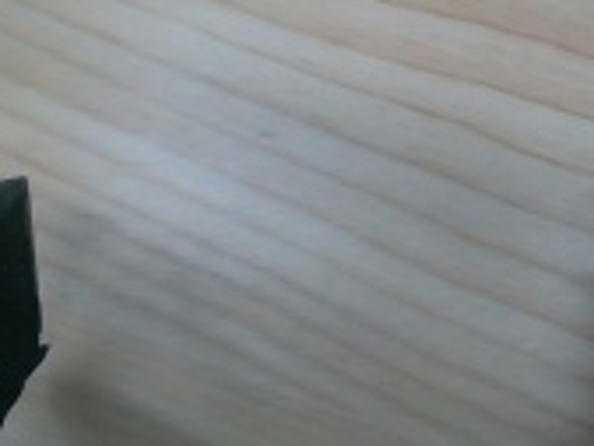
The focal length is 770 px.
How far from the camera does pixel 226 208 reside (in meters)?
0.114

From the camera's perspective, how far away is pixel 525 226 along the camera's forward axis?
4.36 inches

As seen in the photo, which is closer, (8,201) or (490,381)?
(8,201)

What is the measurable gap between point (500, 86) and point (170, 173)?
2.12 inches

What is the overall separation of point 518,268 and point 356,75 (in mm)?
40

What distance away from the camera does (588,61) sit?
123mm

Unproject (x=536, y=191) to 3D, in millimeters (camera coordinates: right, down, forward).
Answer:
(35, -5, 113)

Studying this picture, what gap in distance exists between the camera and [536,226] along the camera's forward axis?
111mm

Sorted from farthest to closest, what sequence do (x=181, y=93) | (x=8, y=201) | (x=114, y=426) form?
(x=181, y=93)
(x=114, y=426)
(x=8, y=201)

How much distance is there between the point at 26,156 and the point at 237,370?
4.9 centimetres

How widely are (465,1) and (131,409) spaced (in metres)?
0.085

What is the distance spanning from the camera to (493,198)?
0.113 m

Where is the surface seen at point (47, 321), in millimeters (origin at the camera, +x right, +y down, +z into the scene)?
(-36, 14, 108)

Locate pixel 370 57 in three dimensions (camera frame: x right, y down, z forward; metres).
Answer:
(0.012, -0.027, 0.125)

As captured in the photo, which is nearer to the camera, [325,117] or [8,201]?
[8,201]

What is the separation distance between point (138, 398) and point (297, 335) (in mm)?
23

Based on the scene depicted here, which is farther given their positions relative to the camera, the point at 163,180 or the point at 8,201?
the point at 163,180

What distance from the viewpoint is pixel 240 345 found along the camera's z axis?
10.5 cm

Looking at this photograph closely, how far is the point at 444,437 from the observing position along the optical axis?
99mm

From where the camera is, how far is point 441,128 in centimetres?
11.9

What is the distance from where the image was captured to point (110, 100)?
0.124 m

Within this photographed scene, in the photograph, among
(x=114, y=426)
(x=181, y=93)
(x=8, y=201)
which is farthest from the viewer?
(x=181, y=93)
